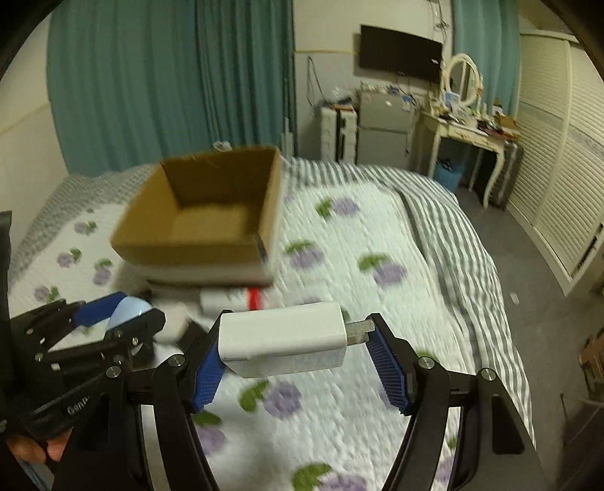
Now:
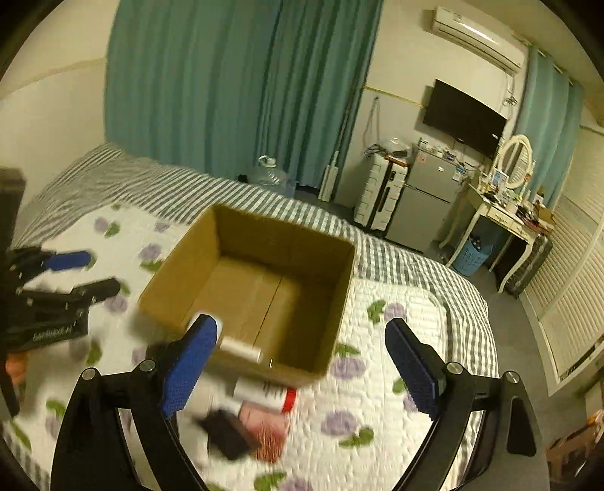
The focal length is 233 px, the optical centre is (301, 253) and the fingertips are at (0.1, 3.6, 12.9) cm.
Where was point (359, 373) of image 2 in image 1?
[318, 260]
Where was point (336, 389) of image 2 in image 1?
[299, 280]
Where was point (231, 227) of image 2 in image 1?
[179, 175]
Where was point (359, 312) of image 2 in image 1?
[309, 213]
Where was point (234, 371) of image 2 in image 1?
[196, 287]
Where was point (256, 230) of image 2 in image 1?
[198, 169]
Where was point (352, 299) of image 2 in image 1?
[300, 204]
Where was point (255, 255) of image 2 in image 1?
[207, 195]
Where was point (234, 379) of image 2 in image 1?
[198, 293]
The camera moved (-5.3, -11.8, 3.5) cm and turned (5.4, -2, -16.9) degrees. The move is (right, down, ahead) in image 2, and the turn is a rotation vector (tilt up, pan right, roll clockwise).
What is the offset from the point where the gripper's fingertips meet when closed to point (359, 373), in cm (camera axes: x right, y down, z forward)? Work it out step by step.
In image 1: (318, 260)
Lens distortion: too large to triangulate
Depth ≈ 28.6 cm
Right of the camera ≈ 8.0 cm
Down from the camera ≈ 16.7 cm
Offset = (right, down, depth) - fingertips = (8.0, 16.7, 28.6) - (0.1, 3.6, 12.9) = (7.9, 13.1, 15.7) cm
Would the fingertips close on that exact spot? no
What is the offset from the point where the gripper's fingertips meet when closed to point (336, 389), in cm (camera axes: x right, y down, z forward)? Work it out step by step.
In image 1: (299, 280)
Lens distortion: too large to triangulate
Depth ≈ 27.1 cm
Right of the camera ≈ 4.6 cm
Down from the camera ≈ 18.1 cm
Offset = (right, down, depth) - fingertips = (4.6, 18.1, 27.1) - (0.1, 3.6, 12.9) = (4.5, 14.5, 14.2) cm
Would the fingertips close on that exact spot? no
